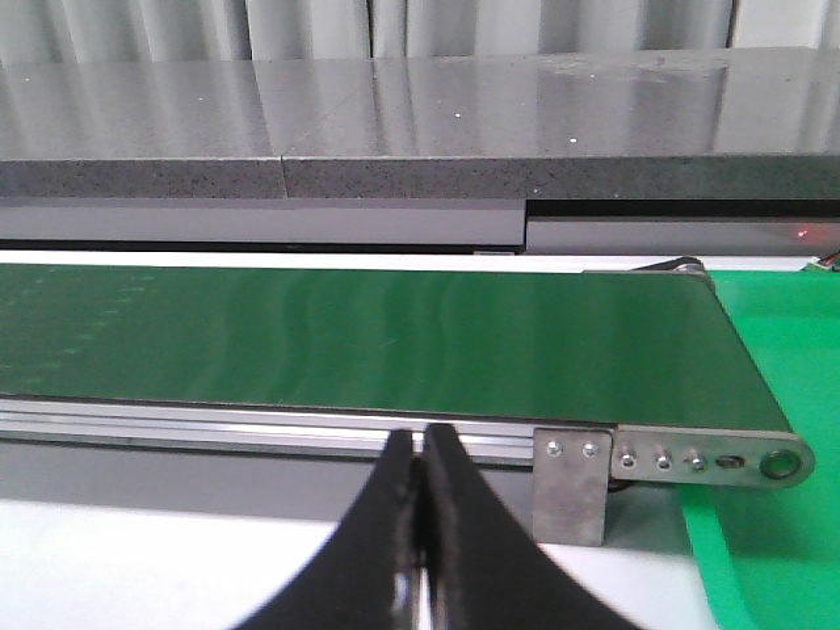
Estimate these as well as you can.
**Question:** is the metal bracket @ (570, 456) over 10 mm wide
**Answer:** Yep

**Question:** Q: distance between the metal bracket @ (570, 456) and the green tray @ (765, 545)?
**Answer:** ~10.8 cm

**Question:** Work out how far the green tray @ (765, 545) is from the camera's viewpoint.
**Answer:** The green tray @ (765, 545) sits about 30.9 cm away.

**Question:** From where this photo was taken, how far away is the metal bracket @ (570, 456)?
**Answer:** Approximately 29.3 cm.

